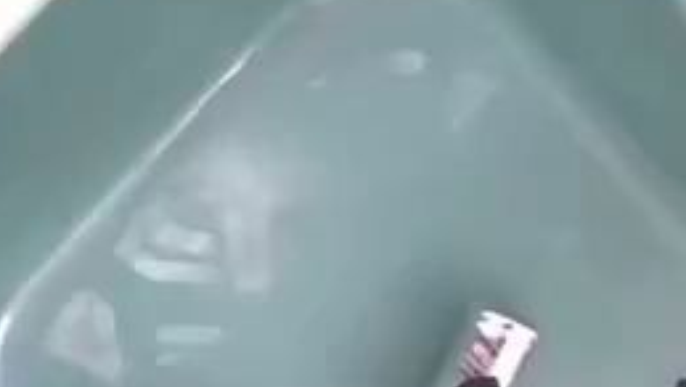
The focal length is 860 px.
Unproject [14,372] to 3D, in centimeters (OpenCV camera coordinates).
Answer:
(-5.5, 3.1, 15.7)

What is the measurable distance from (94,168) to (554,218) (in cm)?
7.9

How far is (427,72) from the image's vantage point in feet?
0.49

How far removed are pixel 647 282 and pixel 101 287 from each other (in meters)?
0.10

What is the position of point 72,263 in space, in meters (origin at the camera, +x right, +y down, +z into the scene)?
(-0.044, 0.012, 0.155)

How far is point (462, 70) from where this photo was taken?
0.15m

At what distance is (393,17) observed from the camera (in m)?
0.15

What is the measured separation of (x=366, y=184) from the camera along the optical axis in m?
0.15

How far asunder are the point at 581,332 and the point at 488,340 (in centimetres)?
1.8

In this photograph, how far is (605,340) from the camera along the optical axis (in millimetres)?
154

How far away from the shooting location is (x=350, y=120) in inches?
5.93

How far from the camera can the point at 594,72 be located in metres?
0.15

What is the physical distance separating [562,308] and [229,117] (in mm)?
68

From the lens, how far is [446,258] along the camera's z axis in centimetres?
15.3

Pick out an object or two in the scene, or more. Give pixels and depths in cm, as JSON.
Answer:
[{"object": "small silvery battery", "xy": [496, 348], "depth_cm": 15.2}]
